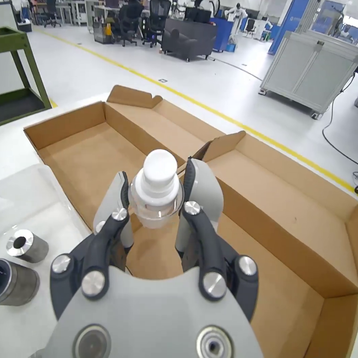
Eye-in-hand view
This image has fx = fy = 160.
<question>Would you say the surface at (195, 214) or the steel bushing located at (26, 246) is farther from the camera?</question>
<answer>the steel bushing located at (26, 246)</answer>
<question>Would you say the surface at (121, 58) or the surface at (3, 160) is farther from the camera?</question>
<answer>the surface at (121, 58)</answer>
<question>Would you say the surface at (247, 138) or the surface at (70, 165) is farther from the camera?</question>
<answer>the surface at (247, 138)</answer>
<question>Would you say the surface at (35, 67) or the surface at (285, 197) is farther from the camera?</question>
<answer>the surface at (35, 67)</answer>
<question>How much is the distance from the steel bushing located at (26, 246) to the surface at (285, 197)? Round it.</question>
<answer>around 47 centimetres</answer>
